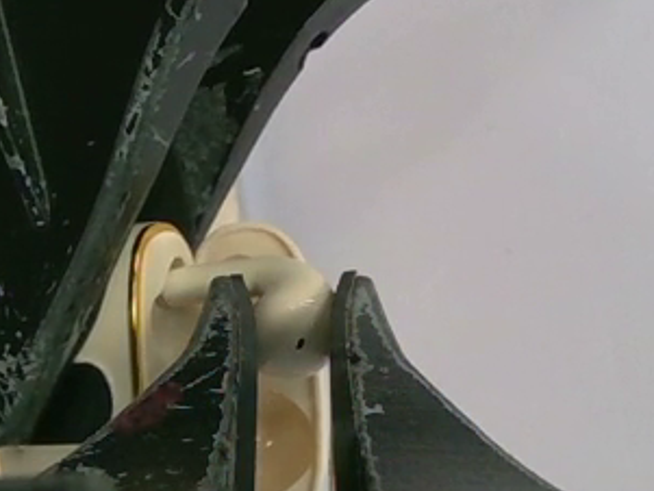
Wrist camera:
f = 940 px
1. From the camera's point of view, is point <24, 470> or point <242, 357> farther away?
point <24, 470>
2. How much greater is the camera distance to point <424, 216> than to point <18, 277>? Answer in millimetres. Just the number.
528
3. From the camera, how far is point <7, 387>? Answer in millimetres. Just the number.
139
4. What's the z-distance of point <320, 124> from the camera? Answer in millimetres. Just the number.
702
